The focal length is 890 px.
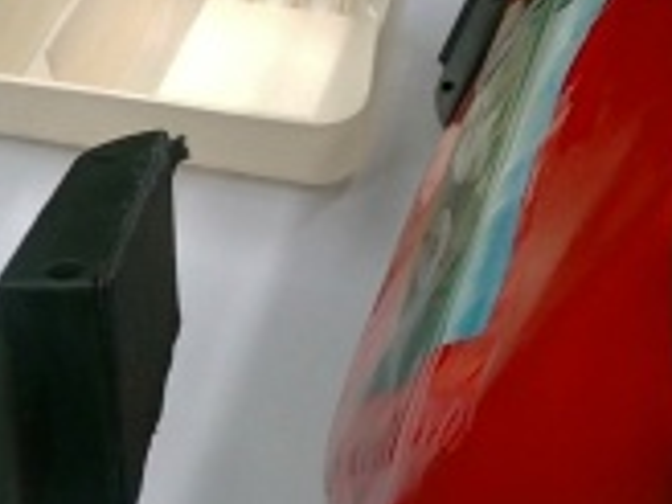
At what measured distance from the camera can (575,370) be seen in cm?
9.3

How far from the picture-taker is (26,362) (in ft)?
0.269

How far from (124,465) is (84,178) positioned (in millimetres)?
34

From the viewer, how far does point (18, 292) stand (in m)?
0.080

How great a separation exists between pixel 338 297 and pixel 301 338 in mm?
25

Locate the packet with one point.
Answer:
(547,227)

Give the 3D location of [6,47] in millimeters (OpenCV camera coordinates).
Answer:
(-160, -99, 424)

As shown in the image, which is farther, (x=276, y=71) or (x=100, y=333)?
(x=276, y=71)

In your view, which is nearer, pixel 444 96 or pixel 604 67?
pixel 604 67

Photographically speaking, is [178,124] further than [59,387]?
Yes

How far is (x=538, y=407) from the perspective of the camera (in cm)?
10.1

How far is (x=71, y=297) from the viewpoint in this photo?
0.080m

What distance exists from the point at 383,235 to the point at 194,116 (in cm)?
9.6

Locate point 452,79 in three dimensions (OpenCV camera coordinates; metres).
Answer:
(0.031, -0.046, 0.241)

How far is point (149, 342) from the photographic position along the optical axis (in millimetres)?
97

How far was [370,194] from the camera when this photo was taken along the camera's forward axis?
40.6 cm

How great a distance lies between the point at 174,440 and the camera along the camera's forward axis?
0.335m

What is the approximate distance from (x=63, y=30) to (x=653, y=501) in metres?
0.354
